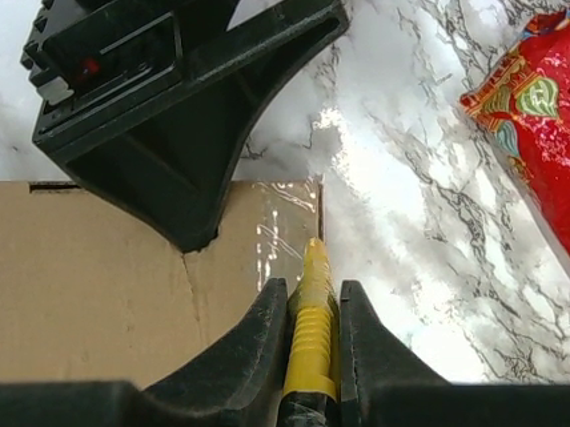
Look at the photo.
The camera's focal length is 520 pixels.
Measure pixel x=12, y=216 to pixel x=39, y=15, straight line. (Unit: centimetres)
Around 8.7 cm.
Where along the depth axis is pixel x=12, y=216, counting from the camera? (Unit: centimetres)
Around 22.9 cm.
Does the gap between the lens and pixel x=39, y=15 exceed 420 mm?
No.
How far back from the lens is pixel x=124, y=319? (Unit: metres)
Around 0.223 m.
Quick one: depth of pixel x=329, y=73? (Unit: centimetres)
Around 27.8 cm.
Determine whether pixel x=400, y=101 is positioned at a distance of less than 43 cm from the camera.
Yes.
